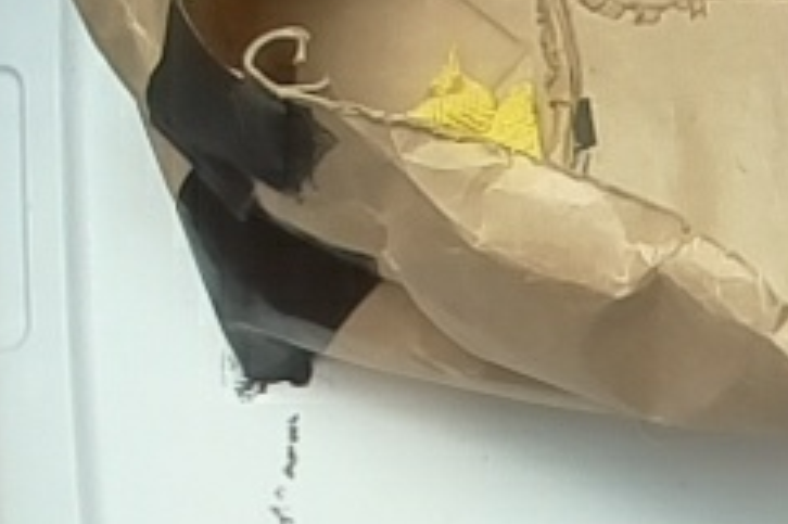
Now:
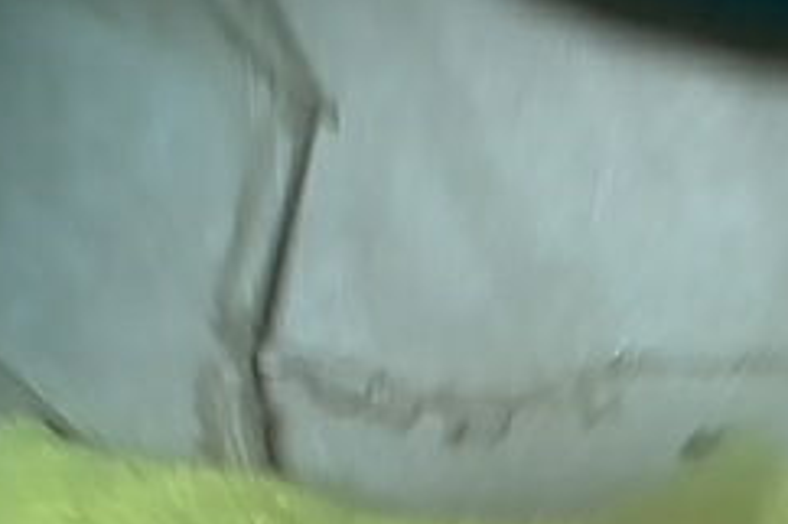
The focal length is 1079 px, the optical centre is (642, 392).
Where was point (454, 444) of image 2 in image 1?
[637, 24]
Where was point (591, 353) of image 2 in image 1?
out of view
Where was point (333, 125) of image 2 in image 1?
out of view
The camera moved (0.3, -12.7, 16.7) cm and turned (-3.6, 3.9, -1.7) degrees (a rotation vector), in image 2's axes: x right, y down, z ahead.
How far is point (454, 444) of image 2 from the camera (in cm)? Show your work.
Match in image 1: (637, 24)
Lens distortion: small
Corrected for the turn = (637, 24) rotated by (3.6, -3.9, 1.7) degrees = (575, -56)
Parallax in y = -56 − 444 = -500 px
Pixels from centre = -56 − 392 = -448 px
Depth = (focal length × move down − pixels from centre × move ahead) / parallax = (1079 × (-12.7) − (-448) × 16.7) / (-500) = (-13703.3 − (-7481.6)) / (-500) = -6221.7 / (-500) = 12.4 cm
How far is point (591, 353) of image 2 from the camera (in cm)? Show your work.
Match in image 1: out of view, so can't triangulate
Depth by eye ≈ 12.2 cm
